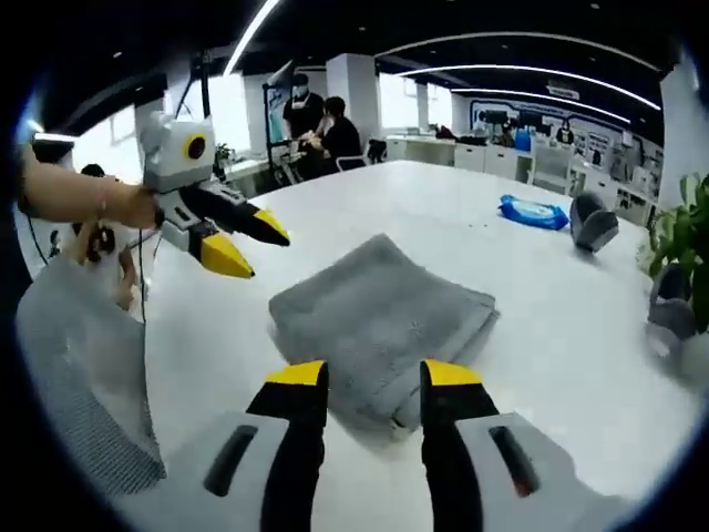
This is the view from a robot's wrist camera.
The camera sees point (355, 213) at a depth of 0.522 metres.
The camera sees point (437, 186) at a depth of 0.686 metres.
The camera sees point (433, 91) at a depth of 5.138 metres.
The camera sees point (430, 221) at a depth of 0.460 metres.
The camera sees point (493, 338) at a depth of 0.206 metres.
